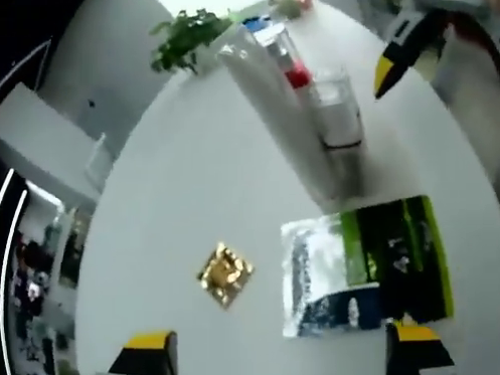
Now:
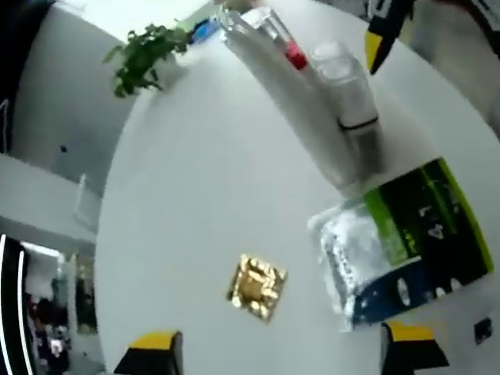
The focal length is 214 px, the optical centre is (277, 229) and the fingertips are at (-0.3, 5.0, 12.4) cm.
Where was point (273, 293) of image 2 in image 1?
[237, 283]
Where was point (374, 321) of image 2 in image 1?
[320, 332]
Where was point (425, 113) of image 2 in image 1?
[423, 149]
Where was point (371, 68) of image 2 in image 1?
[377, 92]
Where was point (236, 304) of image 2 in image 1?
[204, 285]
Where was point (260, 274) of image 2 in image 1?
[230, 263]
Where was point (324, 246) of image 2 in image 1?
[291, 252]
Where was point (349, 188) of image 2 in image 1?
[328, 204]
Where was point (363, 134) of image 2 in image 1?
[346, 155]
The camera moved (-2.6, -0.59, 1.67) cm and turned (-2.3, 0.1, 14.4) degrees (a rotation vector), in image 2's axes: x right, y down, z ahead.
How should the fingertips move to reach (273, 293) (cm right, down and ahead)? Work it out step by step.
Same point in image 1: (237, 283)
Lens distortion: small
Without the rotation = (237, 283) rotated by (2.3, -0.1, -14.4) degrees = (250, 282)
Parallax in x = 250 - 273 = -23 px
Pixels from centre = 250 - 277 = -27 px
Depth = (focal length * move right - pixels from centre * move ahead) / parallax = (214 * (-2.6) - (-27) * 1.67) / (-23) = (-556.4 - (-45.09)) / (-23) = -511.31 / (-23) = 22.2 cm
Right of the camera ≈ -0.5 cm
Down from the camera ≈ 6.8 cm
From the fingertips = (right, down, depth) - fingertips = (-0.5, 6.8, 22.2) - (-0.3, 5.0, 12.4) = (-0.2, 1.8, 9.8) cm
Would the fingertips close on that exact spot? no
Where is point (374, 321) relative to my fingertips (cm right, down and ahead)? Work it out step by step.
Same point in image 1: (320, 332)
Lens distortion: too large to triangulate
Depth ≈ 16.1 cm
Right of the camera ≈ 8.5 cm
Down from the camera ≈ 8.1 cm
From the fingertips = (right, down, depth) - fingertips = (8.5, 8.1, 16.1) - (-0.3, 5.0, 12.4) = (8.8, 3.1, 3.7) cm
Would the fingertips close on that exact spot? no
